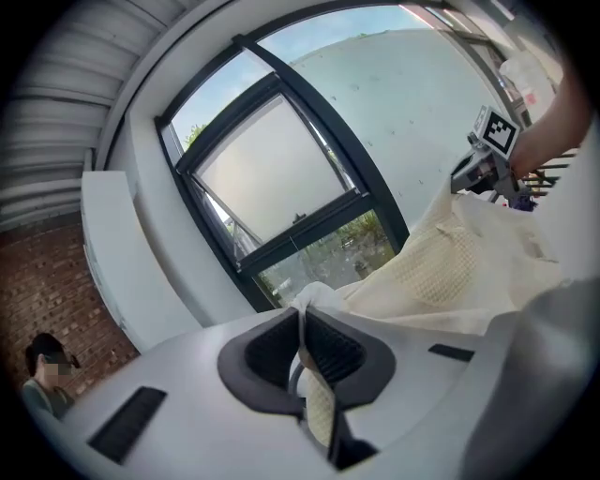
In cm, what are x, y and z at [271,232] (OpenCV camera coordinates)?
(-22.3, -5.3, 104.6)

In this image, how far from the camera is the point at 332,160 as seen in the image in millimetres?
772

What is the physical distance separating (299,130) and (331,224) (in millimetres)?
570

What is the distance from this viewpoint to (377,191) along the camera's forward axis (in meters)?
0.56

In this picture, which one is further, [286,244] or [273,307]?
[273,307]

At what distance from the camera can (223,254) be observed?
791mm

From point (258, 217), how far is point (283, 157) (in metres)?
0.45

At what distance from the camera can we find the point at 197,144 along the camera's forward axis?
2.151 feet

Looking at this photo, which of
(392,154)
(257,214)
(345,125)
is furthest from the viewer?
(257,214)

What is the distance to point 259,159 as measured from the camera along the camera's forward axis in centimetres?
78.2

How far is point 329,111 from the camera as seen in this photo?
0.50 meters

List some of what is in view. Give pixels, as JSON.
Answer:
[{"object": "cream cloth", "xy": [441, 268]}, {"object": "person", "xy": [44, 374]}]

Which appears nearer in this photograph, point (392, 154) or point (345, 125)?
point (345, 125)

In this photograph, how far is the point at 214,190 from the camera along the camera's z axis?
2.913 feet

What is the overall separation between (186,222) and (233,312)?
0.58 m

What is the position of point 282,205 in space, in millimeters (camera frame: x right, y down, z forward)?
(-123, -224, 926)

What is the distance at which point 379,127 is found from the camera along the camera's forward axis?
556mm

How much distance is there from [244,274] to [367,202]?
0.78 m
